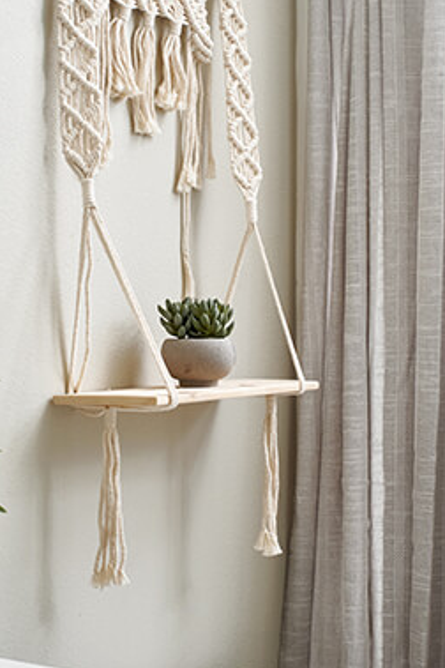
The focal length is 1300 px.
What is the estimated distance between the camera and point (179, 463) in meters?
1.97

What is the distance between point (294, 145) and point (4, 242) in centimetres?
91

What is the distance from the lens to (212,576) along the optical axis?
208 centimetres

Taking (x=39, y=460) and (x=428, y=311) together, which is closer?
(x=39, y=460)

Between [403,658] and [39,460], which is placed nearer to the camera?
[39,460]

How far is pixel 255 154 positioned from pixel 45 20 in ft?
1.76

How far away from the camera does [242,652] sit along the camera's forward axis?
219 centimetres

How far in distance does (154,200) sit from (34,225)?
1.04 ft

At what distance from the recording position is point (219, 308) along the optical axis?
1864mm

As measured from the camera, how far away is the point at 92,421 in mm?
1755

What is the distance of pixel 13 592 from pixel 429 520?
2.70ft

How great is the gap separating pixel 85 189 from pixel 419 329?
0.76 metres

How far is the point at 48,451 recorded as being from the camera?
1666 mm

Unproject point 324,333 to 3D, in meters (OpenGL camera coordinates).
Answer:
(0.18, 0.00, -2.27)

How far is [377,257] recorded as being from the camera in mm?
2233

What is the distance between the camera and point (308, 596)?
2.28 metres

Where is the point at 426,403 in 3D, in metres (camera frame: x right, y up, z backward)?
(0.34, -0.11, -2.19)

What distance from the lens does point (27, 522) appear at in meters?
1.63

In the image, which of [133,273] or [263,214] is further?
[263,214]

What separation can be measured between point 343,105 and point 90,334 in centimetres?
76

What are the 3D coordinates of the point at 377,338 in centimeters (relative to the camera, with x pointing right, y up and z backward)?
(26, -1, -223)
